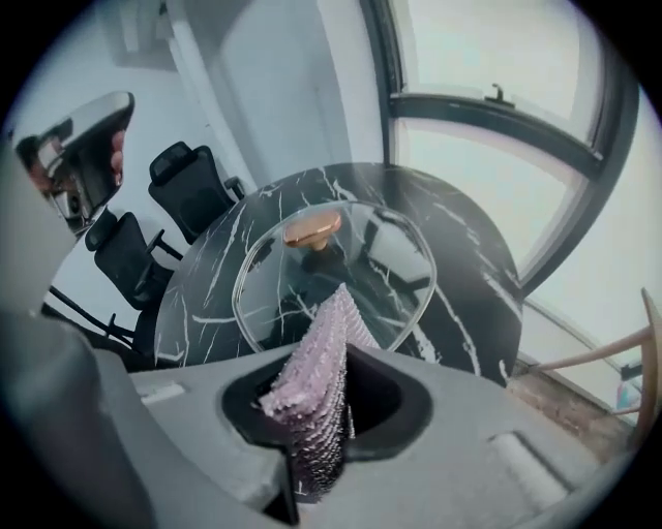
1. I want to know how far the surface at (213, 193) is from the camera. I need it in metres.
0.905
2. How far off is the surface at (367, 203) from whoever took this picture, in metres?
0.316
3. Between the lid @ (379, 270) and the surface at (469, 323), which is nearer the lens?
surface at (469, 323)
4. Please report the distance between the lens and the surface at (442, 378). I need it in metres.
0.049
